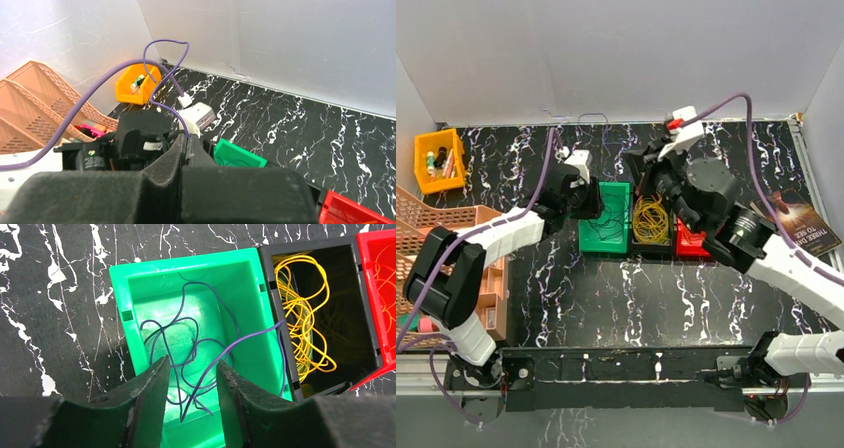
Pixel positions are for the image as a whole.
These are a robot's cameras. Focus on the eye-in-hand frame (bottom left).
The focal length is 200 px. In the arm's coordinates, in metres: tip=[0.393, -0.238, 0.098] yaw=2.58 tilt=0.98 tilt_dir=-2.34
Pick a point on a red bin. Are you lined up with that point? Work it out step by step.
Red bin: pixel (373, 238)
Where the gripper would land if it went straight down: (171, 358)
Offset right in the image ≈ 0.196 m
Offset up in the image ≈ 0.126 m
Image right, in the arm's axes = (cos(yaw), sin(yaw)) = (cos(2.58), sin(2.58)) = (-0.846, 0.533)
Image up, in the arm's axes = (-sin(yaw), cos(yaw)) = (-0.533, -0.846)
Move = offset right × image right + offset up × image up = 0.196 × (-0.846, 0.533) + 0.126 × (-0.533, -0.846) = (-0.233, -0.002) m
New position = tip + move = (0.393, -0.238) + (-0.233, -0.002) = (0.160, -0.240) m
Distance to move = √((-0.233)² + (-0.002)²) = 0.233 m
Lined up (within 0.02 m)? 0.233 ≥ 0.02, so no
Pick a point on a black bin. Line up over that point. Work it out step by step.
Black bin: pixel (308, 247)
Where the gripper would land if it went straight down: (171, 358)
Offset right in the image ≈ 0.112 m
Offset up in the image ≈ 0.104 m
Image right, in the arm's axes = (cos(yaw), sin(yaw)) = (cos(2.58), sin(2.58)) = (-0.846, 0.533)
Image up, in the arm's axes = (-sin(yaw), cos(yaw)) = (-0.533, -0.846)
Move = offset right × image right + offset up × image up = 0.112 × (-0.846, 0.533) + 0.104 × (-0.533, -0.846) = (-0.150, -0.028) m
New position = tip + move = (0.393, -0.238) + (-0.150, -0.028) = (0.243, -0.266) m
Distance to move = √((-0.150)² + (-0.028)²) = 0.153 m
Lined up before moving (within 0.02 m)? 0.153 ≥ 0.02, so no
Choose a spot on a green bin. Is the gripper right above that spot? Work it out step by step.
Green bin: pixel (187, 263)
Where the gripper would land if it went straight down: (171, 358)
Offset right in the image ≈ -0.004 m
Offset up in the image ≈ 0.073 m
Image right, in the arm's axes = (cos(yaw), sin(yaw)) = (cos(2.58), sin(2.58)) = (-0.846, 0.533)
Image up, in the arm's axes = (-sin(yaw), cos(yaw)) = (-0.533, -0.846)
Move = offset right × image right + offset up × image up = -0.004 × (-0.846, 0.533) + 0.073 × (-0.533, -0.846) = (-0.036, -0.064) m
New position = tip + move = (0.393, -0.238) + (-0.036, -0.064) = (0.357, -0.302) m
Distance to move = √((-0.036)² + (-0.064)²) = 0.073 m
Lined up (within 0.02 m)? 0.073 ≥ 0.02, so no
